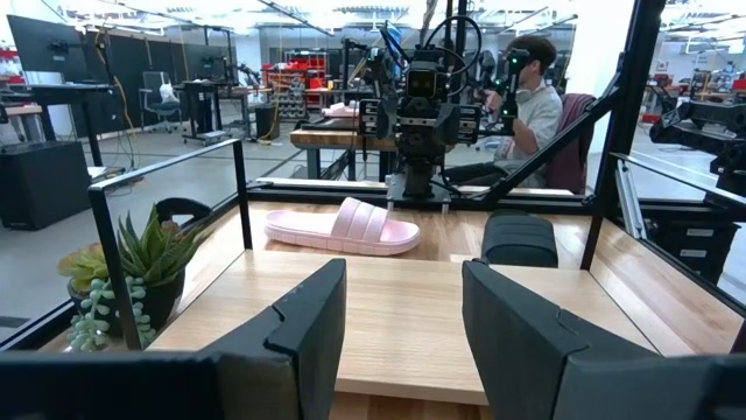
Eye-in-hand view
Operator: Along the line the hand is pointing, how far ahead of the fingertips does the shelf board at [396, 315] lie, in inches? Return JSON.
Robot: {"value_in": 7.8}
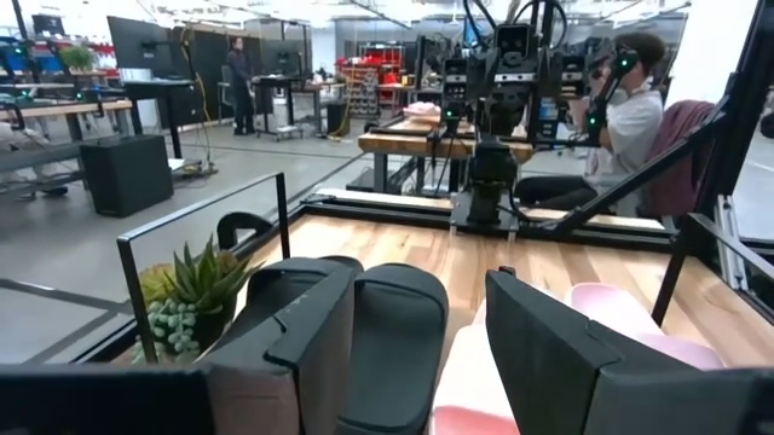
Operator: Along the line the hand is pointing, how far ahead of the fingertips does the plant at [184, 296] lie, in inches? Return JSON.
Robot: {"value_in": 9.3}
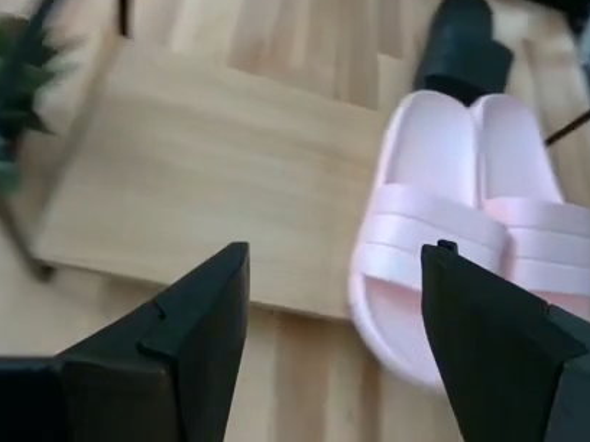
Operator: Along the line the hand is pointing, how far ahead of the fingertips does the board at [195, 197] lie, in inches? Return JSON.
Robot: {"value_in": 9.0}
